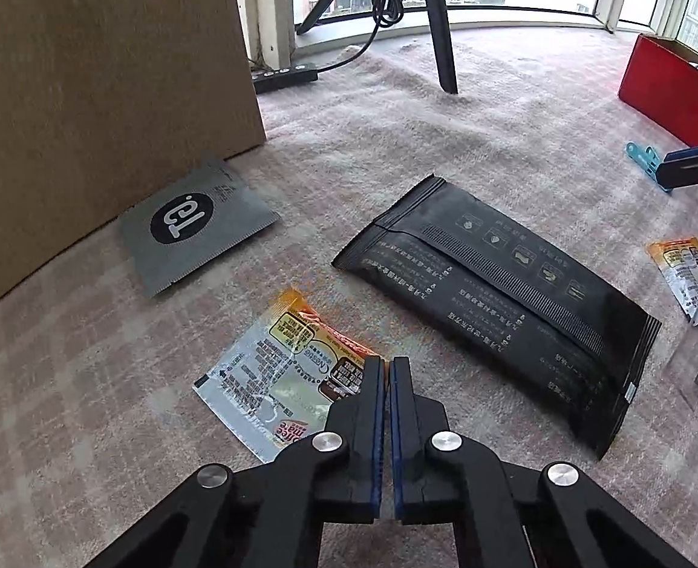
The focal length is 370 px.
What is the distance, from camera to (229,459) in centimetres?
11.9

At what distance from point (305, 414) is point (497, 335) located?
0.253ft

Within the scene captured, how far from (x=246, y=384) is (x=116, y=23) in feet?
0.638

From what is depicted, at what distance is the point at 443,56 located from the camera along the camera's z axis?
258mm

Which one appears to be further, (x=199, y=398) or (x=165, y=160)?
(x=165, y=160)

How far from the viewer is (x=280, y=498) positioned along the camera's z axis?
61 mm

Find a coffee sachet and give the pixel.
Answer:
[285, 373]

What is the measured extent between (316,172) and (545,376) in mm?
163

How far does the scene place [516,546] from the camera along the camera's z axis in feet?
0.149

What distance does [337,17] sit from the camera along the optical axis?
0.346m

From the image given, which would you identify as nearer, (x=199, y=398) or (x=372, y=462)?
(x=372, y=462)

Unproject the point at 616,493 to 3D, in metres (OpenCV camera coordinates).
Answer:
(0.100, 0.083, 0.099)

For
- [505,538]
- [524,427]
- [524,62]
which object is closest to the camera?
[505,538]

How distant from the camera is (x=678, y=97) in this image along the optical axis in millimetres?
241

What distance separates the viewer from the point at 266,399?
5.23 inches

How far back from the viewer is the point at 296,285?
0.163m

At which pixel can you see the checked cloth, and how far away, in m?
[516,149], 0.225 m

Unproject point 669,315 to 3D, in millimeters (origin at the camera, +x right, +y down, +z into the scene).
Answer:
(171, 19, 145)

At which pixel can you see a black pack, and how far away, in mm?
(498, 301), 141 mm

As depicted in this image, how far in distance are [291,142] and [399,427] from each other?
199mm

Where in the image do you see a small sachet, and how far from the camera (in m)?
(691, 277), 0.154 m

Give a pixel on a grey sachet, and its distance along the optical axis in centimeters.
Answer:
(194, 222), 18.1 centimeters
